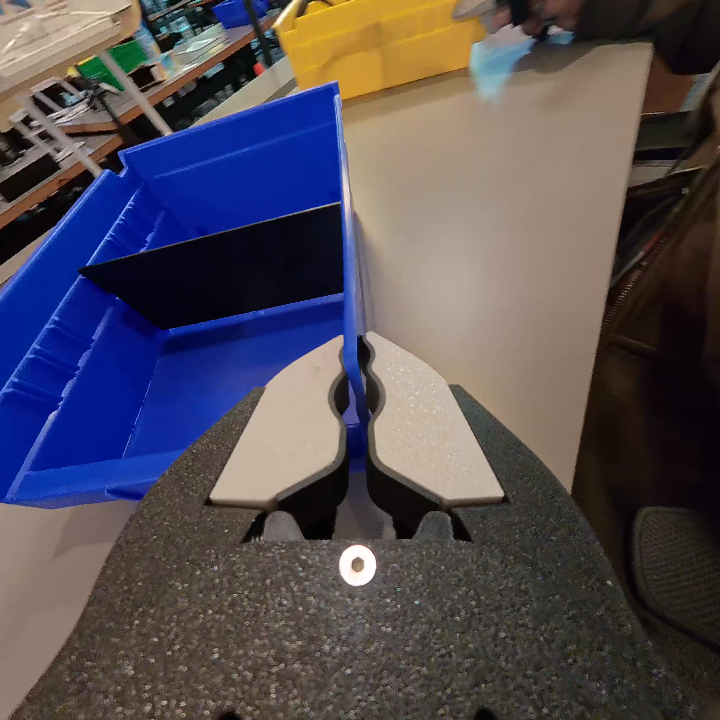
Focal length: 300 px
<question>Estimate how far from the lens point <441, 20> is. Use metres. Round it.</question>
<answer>Approximately 0.41m</answer>
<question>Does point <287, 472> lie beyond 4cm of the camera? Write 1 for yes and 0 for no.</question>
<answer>1</answer>
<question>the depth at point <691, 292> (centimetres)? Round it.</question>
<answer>Approximately 23cm</answer>
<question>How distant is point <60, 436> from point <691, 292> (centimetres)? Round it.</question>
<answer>Approximately 44cm</answer>
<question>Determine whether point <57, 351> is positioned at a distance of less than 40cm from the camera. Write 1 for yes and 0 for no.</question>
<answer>1</answer>
